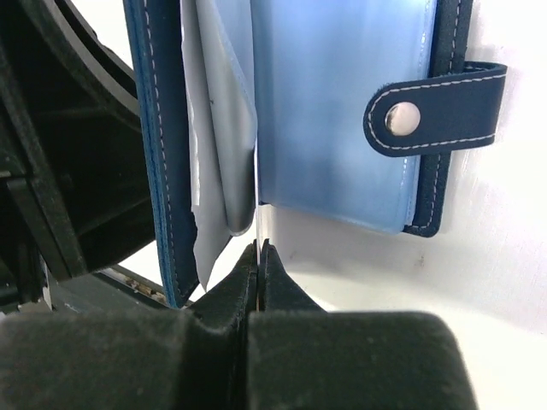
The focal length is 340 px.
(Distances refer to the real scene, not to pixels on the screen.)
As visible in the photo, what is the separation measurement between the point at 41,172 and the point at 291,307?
7.2cm

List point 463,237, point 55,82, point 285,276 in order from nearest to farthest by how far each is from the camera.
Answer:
point 55,82
point 285,276
point 463,237

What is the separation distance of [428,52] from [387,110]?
0.079 feet

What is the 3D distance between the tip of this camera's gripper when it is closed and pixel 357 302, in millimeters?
55

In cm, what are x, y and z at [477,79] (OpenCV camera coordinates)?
(5.5, -3.5, 9.1)

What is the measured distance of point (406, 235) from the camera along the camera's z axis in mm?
137

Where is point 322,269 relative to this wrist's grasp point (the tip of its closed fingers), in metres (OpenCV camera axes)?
(0.029, 0.012, 0.018)

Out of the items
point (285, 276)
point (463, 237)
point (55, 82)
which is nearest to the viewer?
point (55, 82)

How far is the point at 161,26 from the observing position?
0.08 m

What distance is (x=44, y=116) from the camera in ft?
0.28

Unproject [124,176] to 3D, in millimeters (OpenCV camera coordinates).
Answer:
(-52, -10, 114)

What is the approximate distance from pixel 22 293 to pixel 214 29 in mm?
92

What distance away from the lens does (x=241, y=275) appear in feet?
0.34

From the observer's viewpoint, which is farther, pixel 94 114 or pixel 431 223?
pixel 431 223

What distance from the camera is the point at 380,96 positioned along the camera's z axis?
0.09m

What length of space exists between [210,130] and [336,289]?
103mm

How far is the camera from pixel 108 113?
3.60 inches

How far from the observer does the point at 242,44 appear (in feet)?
0.37

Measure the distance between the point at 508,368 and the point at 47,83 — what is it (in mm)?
186

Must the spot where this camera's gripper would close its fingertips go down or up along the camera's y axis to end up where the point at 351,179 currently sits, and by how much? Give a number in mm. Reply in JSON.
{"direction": "up", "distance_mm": 29}

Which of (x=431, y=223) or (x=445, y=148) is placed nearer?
(x=445, y=148)

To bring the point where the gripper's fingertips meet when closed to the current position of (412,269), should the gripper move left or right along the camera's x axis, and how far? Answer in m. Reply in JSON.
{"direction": "right", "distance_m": 0.064}

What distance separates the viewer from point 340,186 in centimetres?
12.5

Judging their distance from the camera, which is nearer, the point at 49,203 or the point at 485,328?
the point at 49,203

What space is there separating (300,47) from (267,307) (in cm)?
8.6

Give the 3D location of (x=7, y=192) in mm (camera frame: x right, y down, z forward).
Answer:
(-69, -4, 85)

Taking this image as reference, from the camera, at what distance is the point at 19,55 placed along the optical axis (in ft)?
0.23
